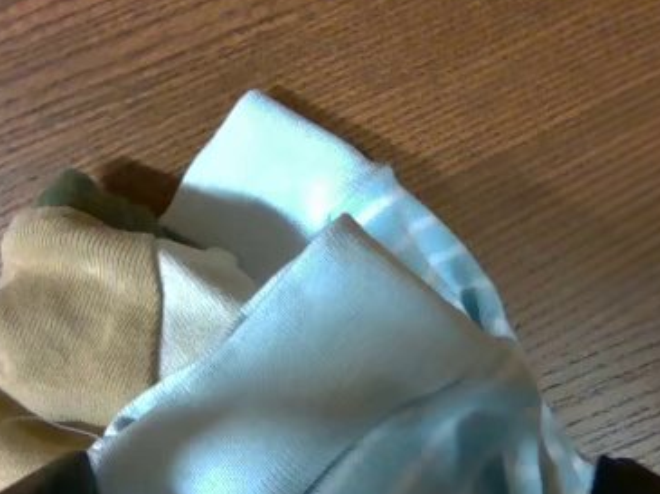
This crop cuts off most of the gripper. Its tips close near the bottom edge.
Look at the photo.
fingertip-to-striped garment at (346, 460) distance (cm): 0.6
